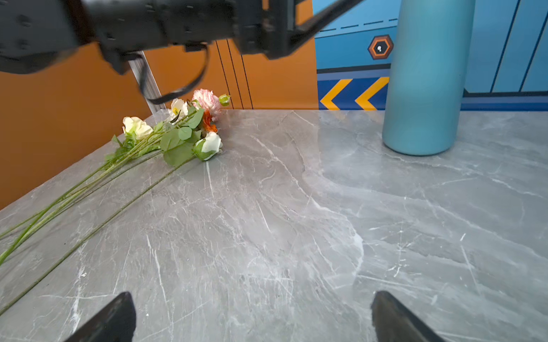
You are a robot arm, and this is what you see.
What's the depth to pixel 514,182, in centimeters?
32.5 cm

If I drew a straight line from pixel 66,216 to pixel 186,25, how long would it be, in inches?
17.8 in

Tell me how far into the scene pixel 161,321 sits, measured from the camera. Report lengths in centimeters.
25.2 cm

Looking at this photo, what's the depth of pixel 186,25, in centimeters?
17.9 cm

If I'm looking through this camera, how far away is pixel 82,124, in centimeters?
67.0 cm

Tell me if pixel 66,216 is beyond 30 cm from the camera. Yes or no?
yes

